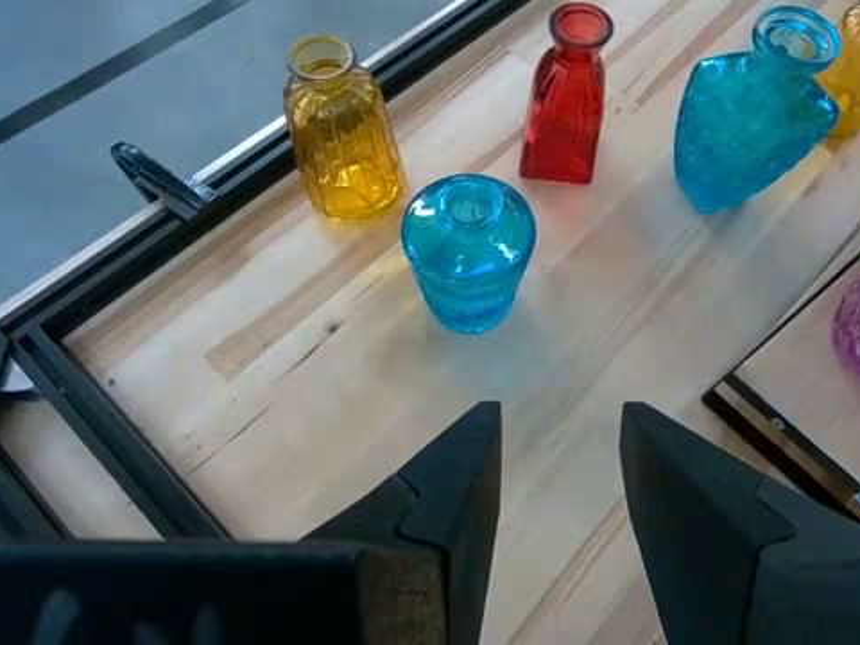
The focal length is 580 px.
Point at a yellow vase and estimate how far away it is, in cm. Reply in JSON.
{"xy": [346, 154], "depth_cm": 33.9}
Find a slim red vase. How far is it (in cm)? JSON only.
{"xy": [567, 101], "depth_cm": 35.6}
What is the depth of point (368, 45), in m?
1.636
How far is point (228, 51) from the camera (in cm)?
159.9
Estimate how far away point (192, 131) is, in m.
1.478
